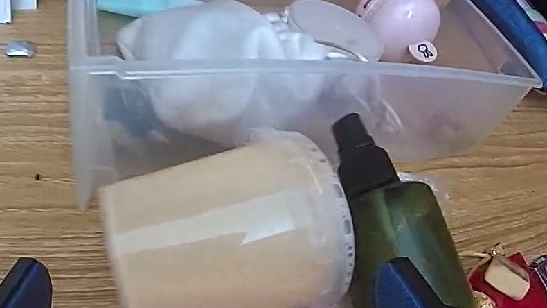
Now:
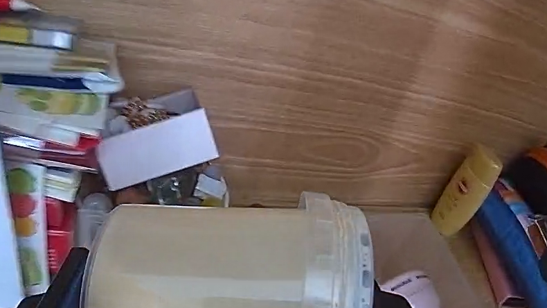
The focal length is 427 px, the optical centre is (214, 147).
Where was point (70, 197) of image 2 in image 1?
out of view
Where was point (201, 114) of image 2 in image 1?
out of view
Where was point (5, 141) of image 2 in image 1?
out of view
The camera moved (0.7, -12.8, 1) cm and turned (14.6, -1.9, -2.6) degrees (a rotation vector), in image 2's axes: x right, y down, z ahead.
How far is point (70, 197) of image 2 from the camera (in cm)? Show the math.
Same point in image 1: out of view, so can't triangulate
Depth by eye ≈ 22.5 cm
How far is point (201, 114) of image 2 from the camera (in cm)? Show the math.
Same point in image 1: out of view, so can't triangulate
Depth by eye ≈ 25.2 cm
